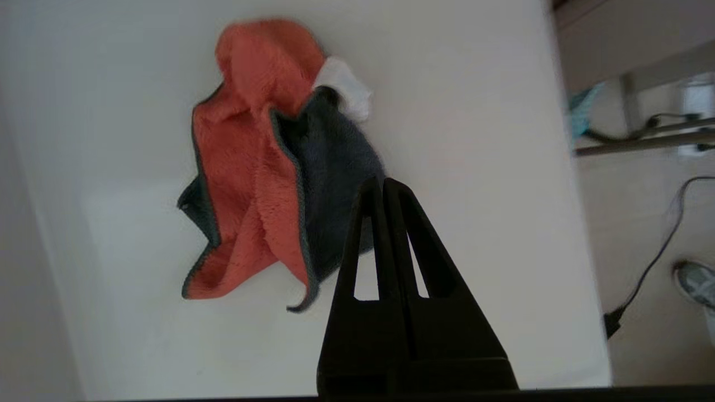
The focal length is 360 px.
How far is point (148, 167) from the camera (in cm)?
24.3
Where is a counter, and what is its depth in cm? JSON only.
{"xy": [475, 167], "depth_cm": 26.1}
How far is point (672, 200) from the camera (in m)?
1.16
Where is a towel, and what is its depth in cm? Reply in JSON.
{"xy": [262, 167], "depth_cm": 22.2}
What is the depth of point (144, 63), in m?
0.24
